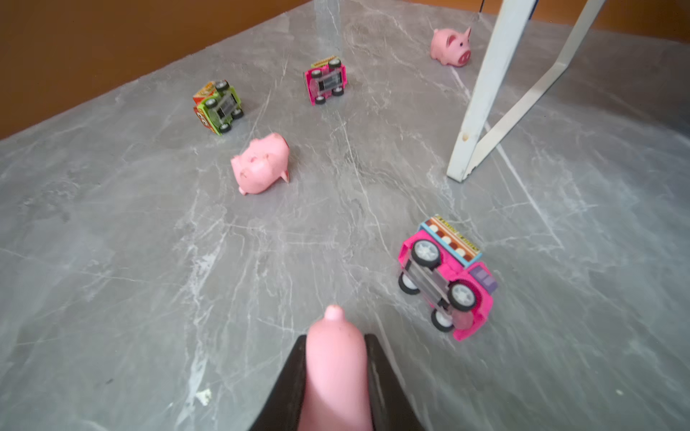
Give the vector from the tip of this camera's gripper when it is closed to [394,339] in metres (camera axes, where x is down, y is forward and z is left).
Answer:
(0.011, 0.027, -0.030)

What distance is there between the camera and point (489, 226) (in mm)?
153

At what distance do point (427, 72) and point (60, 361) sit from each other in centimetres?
36.3

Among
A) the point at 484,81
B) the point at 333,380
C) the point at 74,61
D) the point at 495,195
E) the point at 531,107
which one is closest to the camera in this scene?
the point at 333,380

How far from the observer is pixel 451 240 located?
0.121 meters

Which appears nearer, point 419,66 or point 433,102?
point 433,102

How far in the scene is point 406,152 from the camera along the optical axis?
7.88 inches

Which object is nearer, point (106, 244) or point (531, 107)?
point (106, 244)

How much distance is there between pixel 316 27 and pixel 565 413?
0.472 metres

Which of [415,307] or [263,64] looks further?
[263,64]

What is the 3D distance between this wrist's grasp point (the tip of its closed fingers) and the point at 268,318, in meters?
0.054

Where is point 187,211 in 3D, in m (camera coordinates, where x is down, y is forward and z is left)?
(0.002, 0.187, 0.114)

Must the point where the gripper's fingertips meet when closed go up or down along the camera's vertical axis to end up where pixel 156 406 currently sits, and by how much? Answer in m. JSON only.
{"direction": "down", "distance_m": 0.039}

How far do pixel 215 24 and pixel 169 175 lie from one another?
1.087ft

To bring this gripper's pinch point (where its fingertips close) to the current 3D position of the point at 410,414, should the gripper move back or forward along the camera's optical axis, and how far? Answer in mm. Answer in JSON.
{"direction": "back", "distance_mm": 36}

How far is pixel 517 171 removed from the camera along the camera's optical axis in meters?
0.176

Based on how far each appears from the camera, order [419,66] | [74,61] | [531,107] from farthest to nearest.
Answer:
1. [74,61]
2. [419,66]
3. [531,107]

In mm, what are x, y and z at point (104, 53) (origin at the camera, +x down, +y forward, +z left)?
(-191, 318, 305)

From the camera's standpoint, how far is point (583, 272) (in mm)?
131

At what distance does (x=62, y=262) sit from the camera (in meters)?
0.171

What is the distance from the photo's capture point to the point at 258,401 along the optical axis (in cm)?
11.3

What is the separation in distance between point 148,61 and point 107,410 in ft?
1.336

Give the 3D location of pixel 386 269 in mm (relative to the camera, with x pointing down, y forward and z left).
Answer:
(34, 144, -30)

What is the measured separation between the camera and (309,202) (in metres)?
0.179

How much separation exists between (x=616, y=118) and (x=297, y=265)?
0.907 ft

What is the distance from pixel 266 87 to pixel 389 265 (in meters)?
0.250

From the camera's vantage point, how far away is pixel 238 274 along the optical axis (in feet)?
0.497
